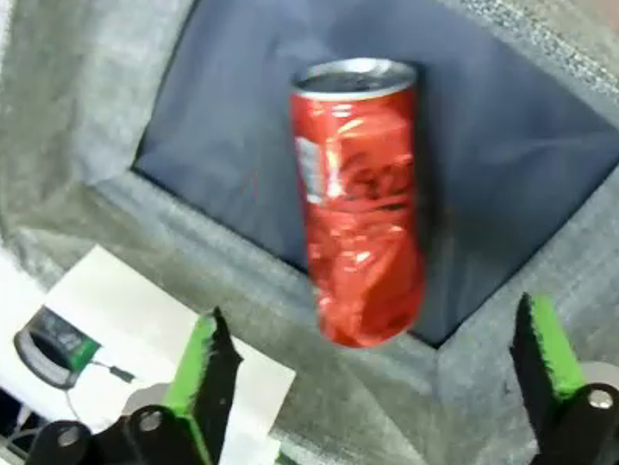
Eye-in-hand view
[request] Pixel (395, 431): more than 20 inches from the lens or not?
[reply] Nope.
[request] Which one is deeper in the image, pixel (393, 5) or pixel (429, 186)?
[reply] pixel (429, 186)
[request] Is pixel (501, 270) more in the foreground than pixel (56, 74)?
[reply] Nope.
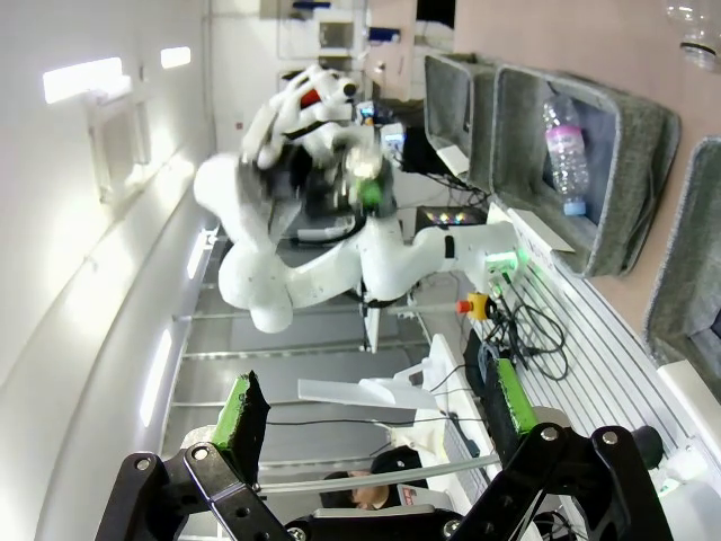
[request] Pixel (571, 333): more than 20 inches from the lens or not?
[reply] Yep.
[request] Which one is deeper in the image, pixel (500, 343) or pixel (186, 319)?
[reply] pixel (186, 319)
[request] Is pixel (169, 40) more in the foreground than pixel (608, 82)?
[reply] Nope.
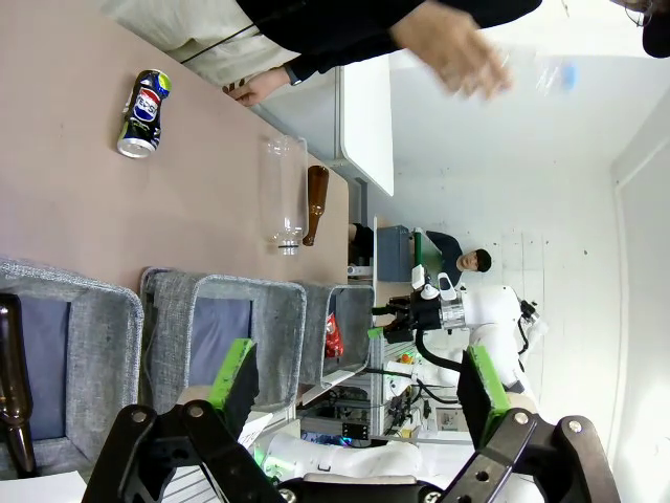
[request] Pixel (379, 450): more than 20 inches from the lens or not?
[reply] Yep.
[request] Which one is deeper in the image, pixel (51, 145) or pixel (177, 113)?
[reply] pixel (177, 113)
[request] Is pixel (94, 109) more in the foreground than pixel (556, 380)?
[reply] Yep.
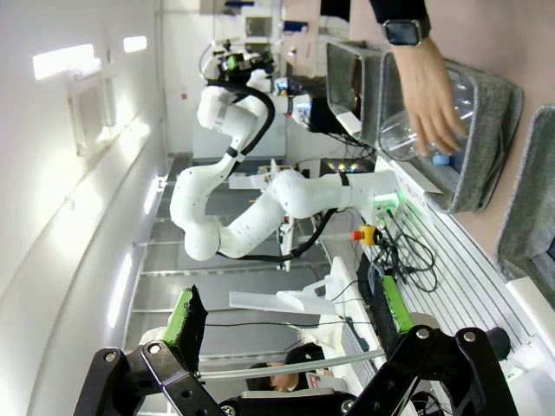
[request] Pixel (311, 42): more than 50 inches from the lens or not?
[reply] Yep.
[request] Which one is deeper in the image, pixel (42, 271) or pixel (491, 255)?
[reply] pixel (42, 271)
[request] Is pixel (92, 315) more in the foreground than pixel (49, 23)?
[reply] Nope.
